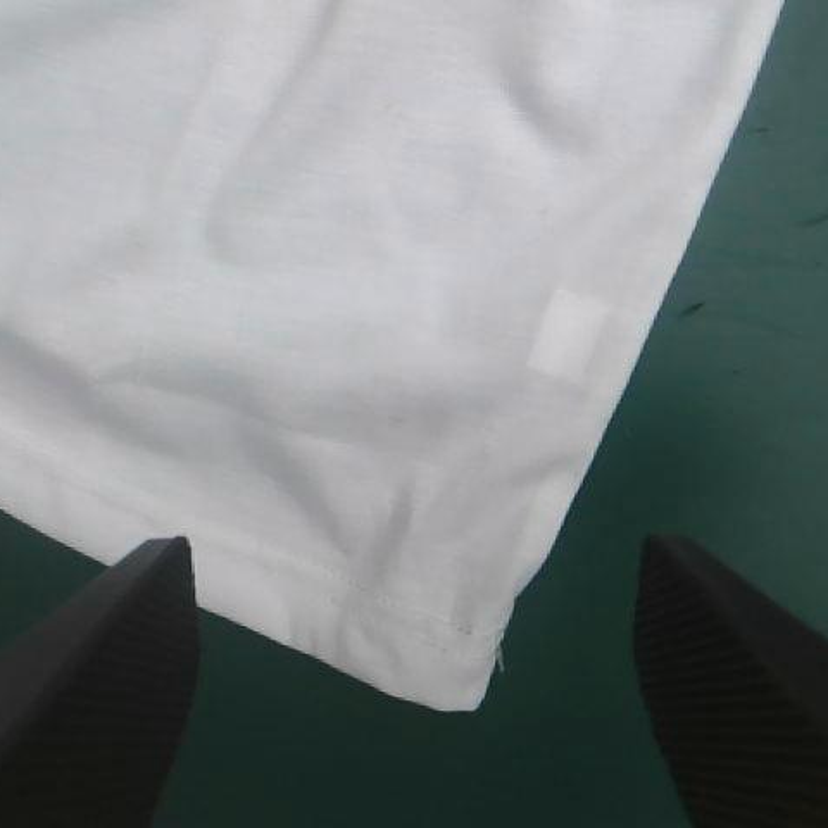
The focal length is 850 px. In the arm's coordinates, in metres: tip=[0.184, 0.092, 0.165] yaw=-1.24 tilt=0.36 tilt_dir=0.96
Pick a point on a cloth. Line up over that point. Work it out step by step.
Cloth: at (288, 285)
Where the gripper would land: (480, 482)
Gap right in the image ~ -0.048 m
Gap up in the image ~ 0.047 m
Image right, in the arm's axes = (cos(yaw), sin(yaw)) = (cos(-1.24), sin(-1.24)) = (0.325, -0.946)
Image up, in the arm's axes = (-sin(yaw), cos(yaw)) = (0.946, 0.325)
Move = gap right * image right + gap up * image up = -0.048 * (0.325, -0.946) + 0.047 * (0.946, 0.325) = (0.029, 0.061) m
Goal = tip + move = (0.184, 0.092) + (0.029, 0.061) = (0.213, 0.153) m
Distance to move = sqrt(0.029**2 + 0.061**2) = 0.068 m
Lined up before moving (within 0.02 m)? 0.068 >= 0.02, so no
